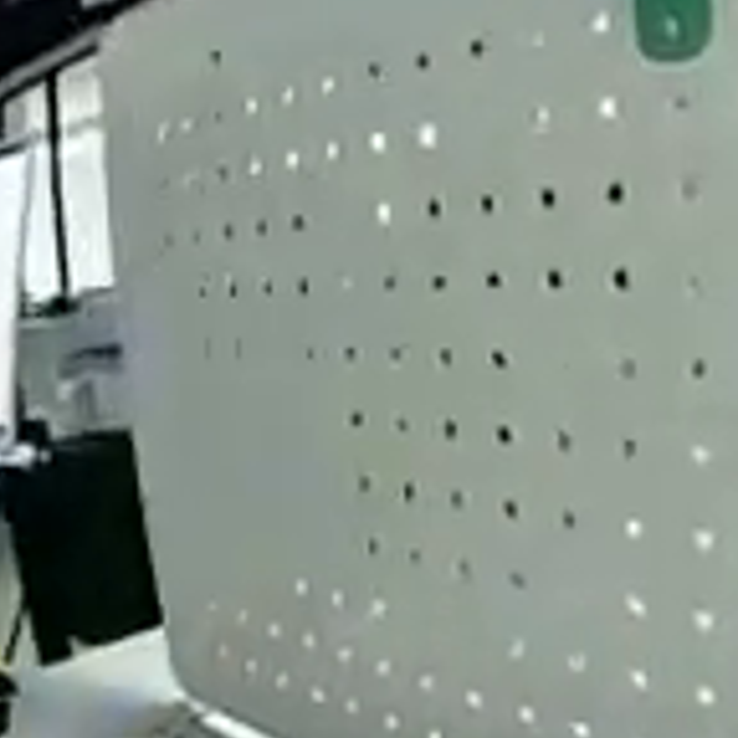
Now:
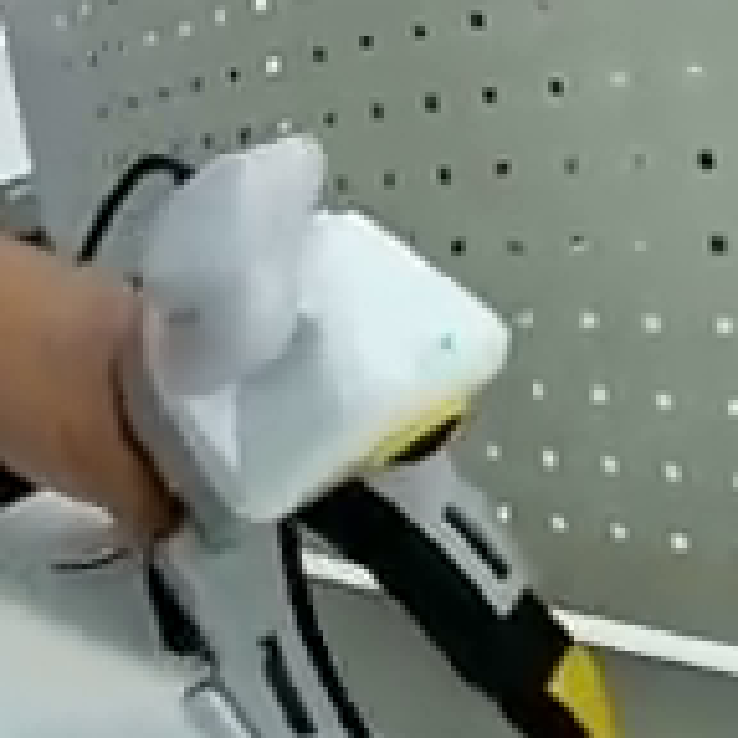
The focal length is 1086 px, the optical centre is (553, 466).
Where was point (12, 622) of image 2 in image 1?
out of view
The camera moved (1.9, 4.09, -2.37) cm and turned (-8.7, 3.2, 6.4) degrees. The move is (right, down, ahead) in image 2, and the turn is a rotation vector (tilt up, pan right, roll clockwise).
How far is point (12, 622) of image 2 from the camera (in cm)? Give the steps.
Same point in image 1: out of view, so can't triangulate
Depth by eye ≈ 50.8 cm
